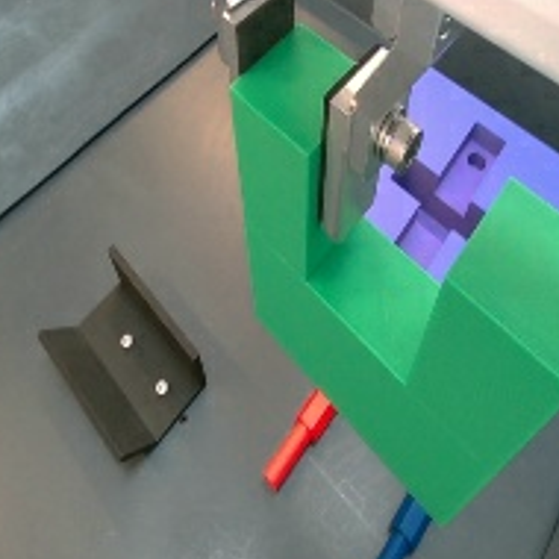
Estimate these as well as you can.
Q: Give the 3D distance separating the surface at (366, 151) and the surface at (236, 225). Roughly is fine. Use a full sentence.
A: The Euclidean distance from the surface at (366, 151) to the surface at (236, 225) measures 39 cm.
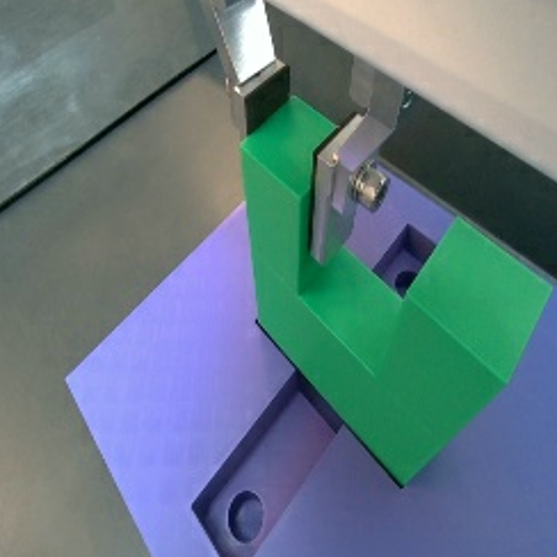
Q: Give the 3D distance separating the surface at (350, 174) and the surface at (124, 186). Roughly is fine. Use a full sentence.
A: The Euclidean distance from the surface at (350, 174) to the surface at (124, 186) measures 32 cm.
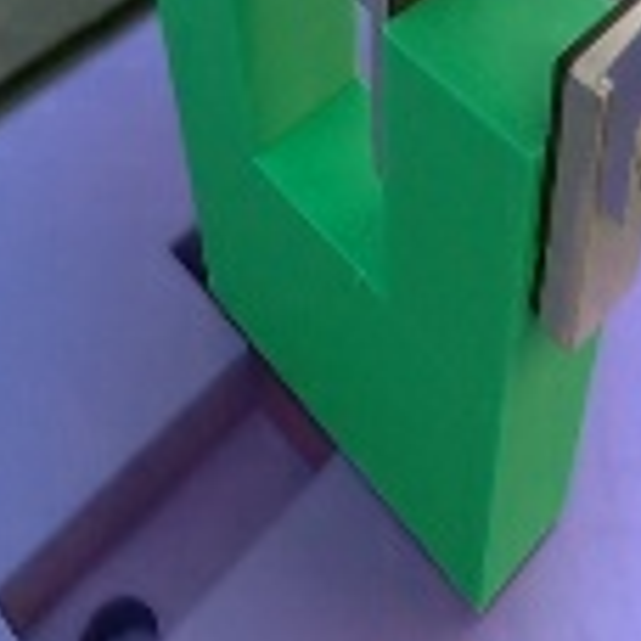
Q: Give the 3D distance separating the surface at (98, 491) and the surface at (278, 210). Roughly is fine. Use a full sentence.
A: The Euclidean distance from the surface at (98, 491) to the surface at (278, 210) measures 7 cm.
